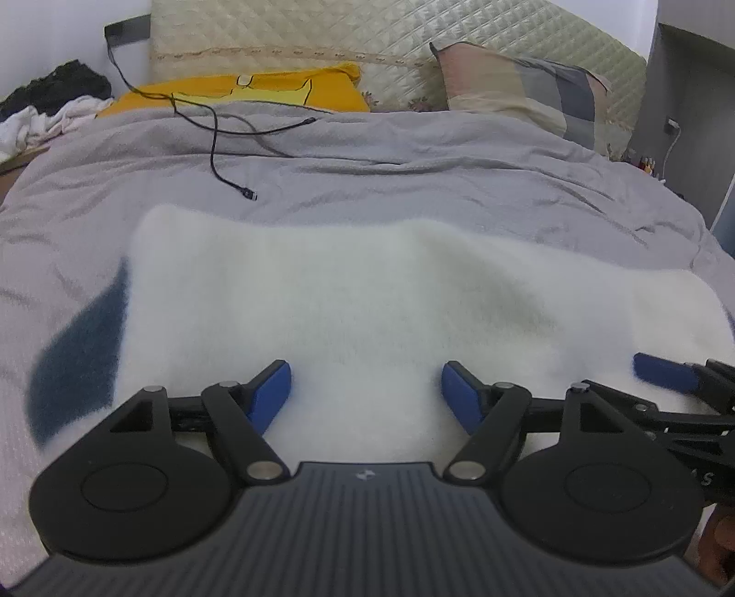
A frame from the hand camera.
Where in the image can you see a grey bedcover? column 414, row 174
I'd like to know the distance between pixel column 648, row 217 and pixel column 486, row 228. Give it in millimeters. 540
